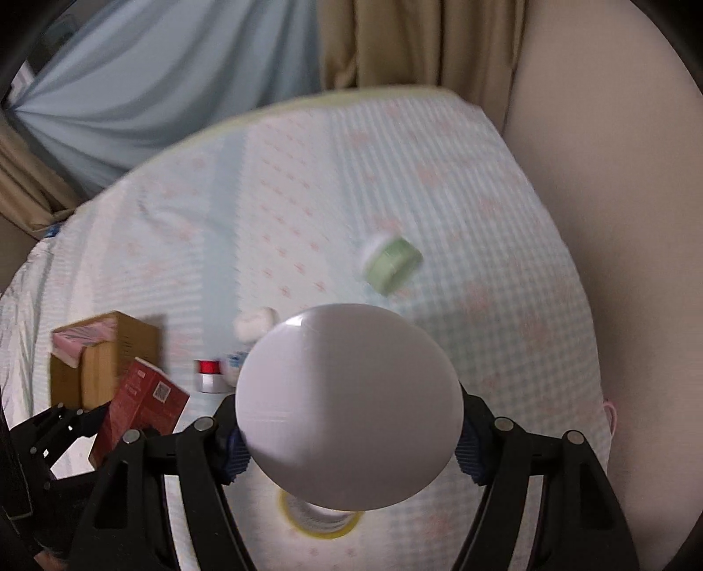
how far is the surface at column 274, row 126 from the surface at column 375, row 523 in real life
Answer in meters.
0.722

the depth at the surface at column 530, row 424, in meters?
0.261

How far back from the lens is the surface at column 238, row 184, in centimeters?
44.1

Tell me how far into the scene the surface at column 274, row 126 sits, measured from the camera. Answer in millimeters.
483

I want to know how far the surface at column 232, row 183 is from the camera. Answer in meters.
0.445

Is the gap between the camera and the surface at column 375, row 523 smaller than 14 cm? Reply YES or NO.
NO

